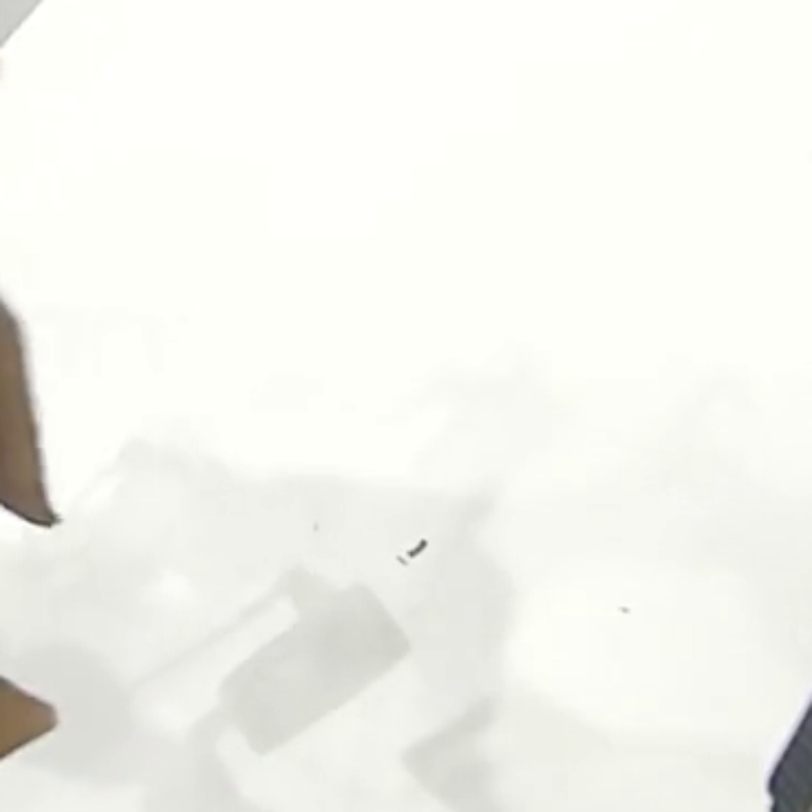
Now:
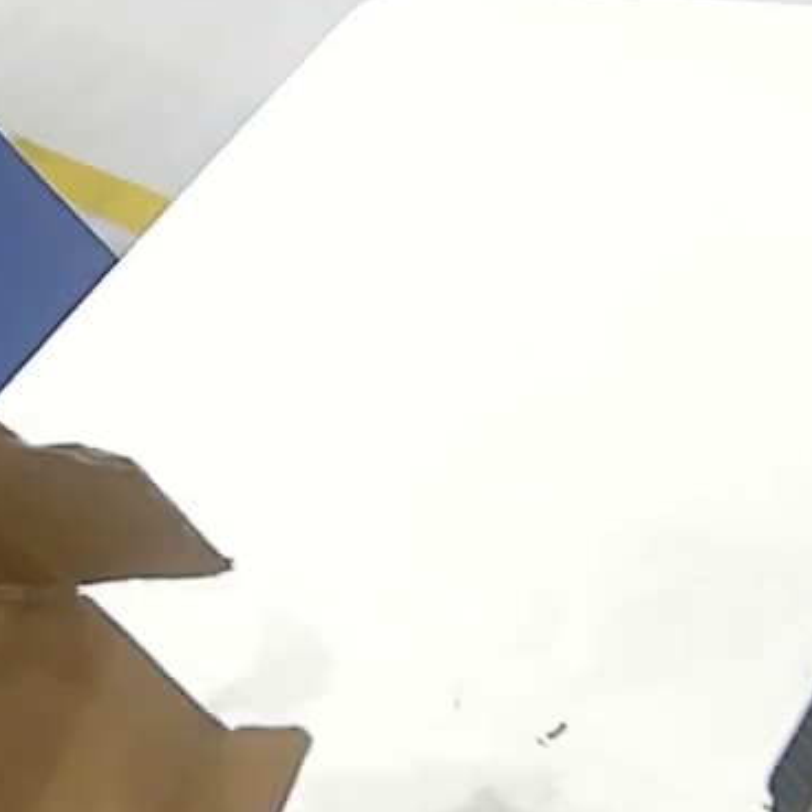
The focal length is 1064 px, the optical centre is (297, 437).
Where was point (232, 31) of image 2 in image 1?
out of view
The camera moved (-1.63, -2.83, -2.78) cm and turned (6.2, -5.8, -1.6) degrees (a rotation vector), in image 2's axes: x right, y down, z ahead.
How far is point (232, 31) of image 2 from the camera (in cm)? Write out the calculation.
Match in image 1: out of view, so can't triangulate
Depth by eye ≈ 247.5 cm
